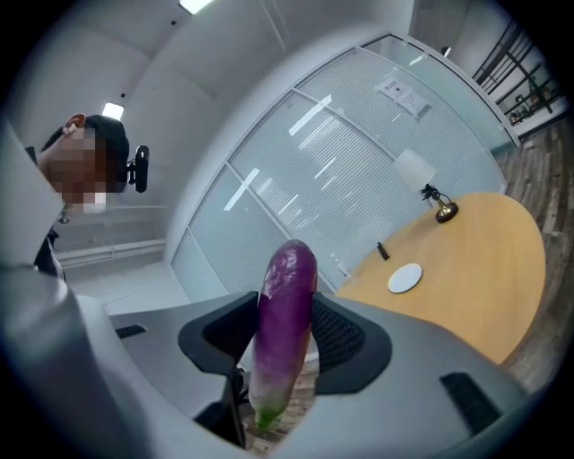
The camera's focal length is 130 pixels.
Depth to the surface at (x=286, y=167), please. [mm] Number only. 1201
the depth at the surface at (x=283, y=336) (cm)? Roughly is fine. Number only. 8
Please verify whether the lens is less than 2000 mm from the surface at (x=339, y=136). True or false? true
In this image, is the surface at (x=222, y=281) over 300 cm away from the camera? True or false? false
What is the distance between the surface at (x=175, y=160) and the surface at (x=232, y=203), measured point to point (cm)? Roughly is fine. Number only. 156
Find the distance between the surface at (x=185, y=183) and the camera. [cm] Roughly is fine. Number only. 176
